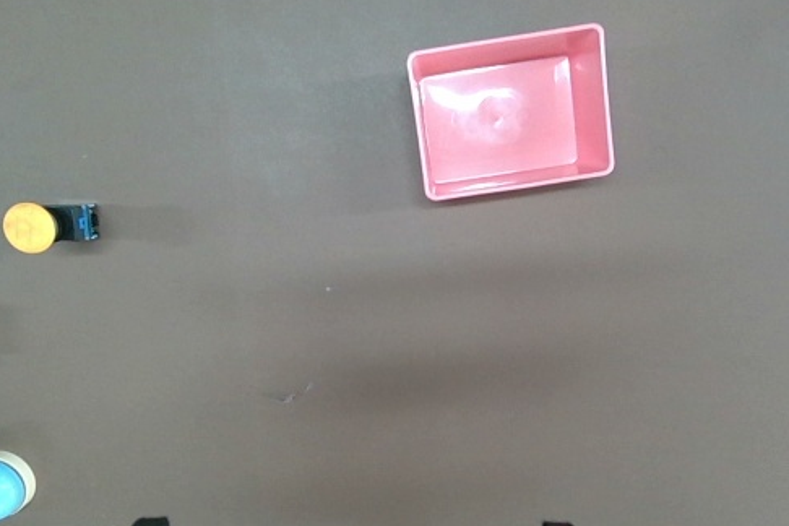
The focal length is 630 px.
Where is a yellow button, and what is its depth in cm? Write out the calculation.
Position in the image: (30, 226)
Opposite edges: (4, 228), (56, 228)
Apparent size = 56 − 4 = 52 px
Physical size ≈ 3.9 cm
Distance = focal length × physical size ÷ apparent size = 630 × 3.9 ÷ 52 = 47.2 cm
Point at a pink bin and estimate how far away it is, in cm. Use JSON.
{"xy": [513, 107], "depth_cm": 52.8}
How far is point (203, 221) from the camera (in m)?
0.551
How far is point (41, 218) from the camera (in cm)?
47.4
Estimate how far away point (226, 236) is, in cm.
55.4
